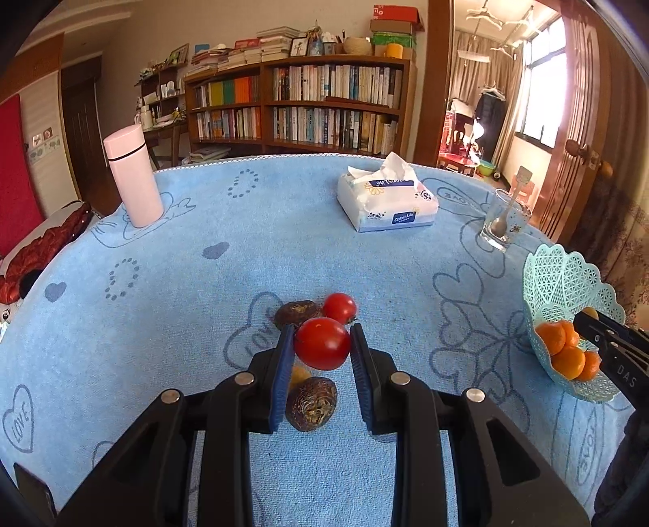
the small yellow fruit @ x=299, y=375 camera depth: 16.1 cm.
the red tomato @ x=323, y=343 compared to the pink flask @ x=132, y=176, nearer: The red tomato.
distance camera to the spoon @ x=503, y=221: 28.9 cm.
distance camera to the dark brown fruit @ x=311, y=402: 13.7 cm.
nearest pick (the point at x=353, y=275, the tissue pack @ x=387, y=203): The point at x=353, y=275.
distance camera to the point at x=514, y=313: 22.3 cm.
